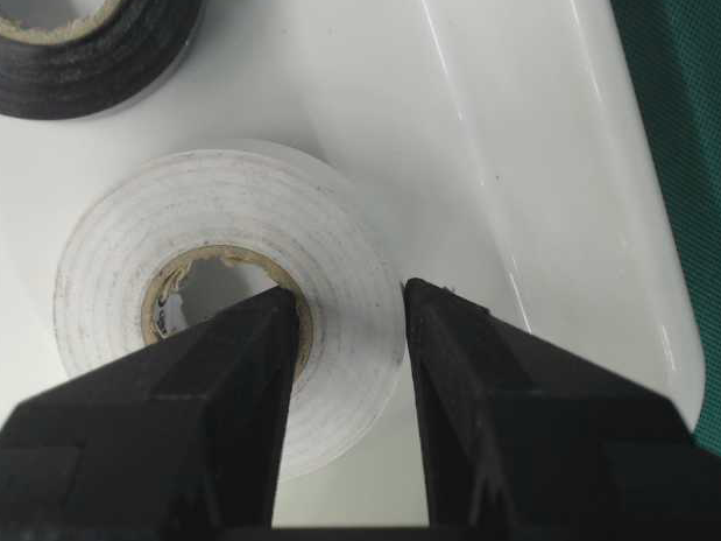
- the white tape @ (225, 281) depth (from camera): 0.173 m.
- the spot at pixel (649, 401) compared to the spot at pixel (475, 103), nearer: The spot at pixel (649, 401).
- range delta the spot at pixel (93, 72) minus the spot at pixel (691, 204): -0.049 m.
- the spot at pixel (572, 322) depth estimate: 0.193 m.
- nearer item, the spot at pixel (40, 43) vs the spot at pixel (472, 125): The spot at pixel (40, 43).
